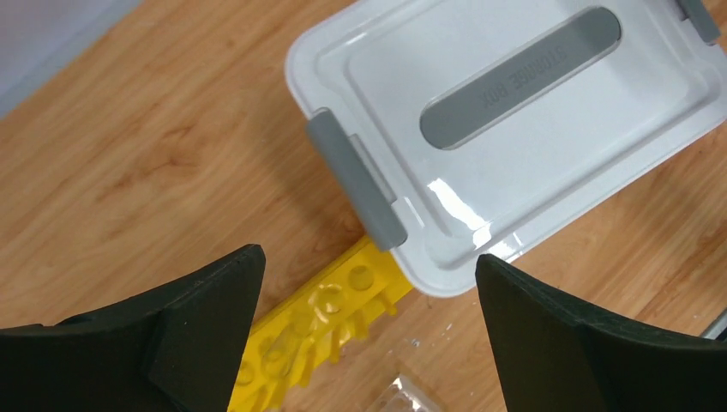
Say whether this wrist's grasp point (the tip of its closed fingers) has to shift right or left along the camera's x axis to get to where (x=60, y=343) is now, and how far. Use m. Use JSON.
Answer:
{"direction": "left", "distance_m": 0.045}

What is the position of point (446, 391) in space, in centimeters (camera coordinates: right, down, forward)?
(8.4, 20.1, 40.7)

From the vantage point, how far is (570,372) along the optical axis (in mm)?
79

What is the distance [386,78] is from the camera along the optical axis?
0.831ft

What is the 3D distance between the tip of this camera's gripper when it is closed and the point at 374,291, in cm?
17.4

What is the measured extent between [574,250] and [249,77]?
41.2 cm

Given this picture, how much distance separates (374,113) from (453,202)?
8.1 cm

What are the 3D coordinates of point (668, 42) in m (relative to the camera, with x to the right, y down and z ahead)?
(0.218, -0.122, 0.268)

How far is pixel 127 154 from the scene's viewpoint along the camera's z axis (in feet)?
1.29

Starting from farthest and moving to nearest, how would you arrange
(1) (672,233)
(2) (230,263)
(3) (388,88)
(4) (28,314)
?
(1) (672,233)
(4) (28,314)
(3) (388,88)
(2) (230,263)

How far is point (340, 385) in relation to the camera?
1.316 feet

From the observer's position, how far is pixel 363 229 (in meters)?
0.41

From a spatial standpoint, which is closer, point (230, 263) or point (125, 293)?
point (230, 263)

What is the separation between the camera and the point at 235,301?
12.0cm

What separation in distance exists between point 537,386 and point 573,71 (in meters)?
0.24

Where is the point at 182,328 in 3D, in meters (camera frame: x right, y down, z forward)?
(-0.045, 0.028, 0.088)

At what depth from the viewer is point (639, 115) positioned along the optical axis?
26.4 centimetres

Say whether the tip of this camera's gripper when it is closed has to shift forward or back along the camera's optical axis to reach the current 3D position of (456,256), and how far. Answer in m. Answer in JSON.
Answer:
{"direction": "forward", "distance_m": 0.107}

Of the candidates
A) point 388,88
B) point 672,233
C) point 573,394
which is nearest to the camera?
point 573,394

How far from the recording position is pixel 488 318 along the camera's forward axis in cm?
13.4

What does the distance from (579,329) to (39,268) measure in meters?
0.50

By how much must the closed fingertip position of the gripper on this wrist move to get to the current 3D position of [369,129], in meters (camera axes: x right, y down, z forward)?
(0.001, -0.073, 0.103)

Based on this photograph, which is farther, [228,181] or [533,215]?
[228,181]

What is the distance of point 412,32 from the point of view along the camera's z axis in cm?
25.6

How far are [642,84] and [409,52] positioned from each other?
172 millimetres

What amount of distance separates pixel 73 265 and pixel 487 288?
438 millimetres

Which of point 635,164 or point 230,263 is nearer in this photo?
point 230,263
